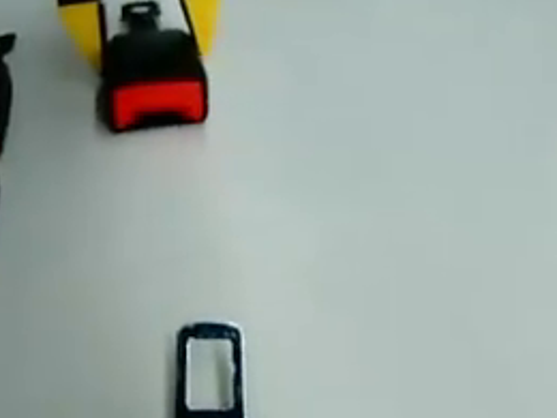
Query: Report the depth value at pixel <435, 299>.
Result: 18.0 centimetres
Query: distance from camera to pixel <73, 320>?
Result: 14.9 centimetres
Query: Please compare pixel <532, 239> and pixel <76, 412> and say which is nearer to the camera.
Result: pixel <76, 412>
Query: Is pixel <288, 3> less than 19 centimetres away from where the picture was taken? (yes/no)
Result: no
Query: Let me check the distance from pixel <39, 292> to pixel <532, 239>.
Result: 23.7 centimetres
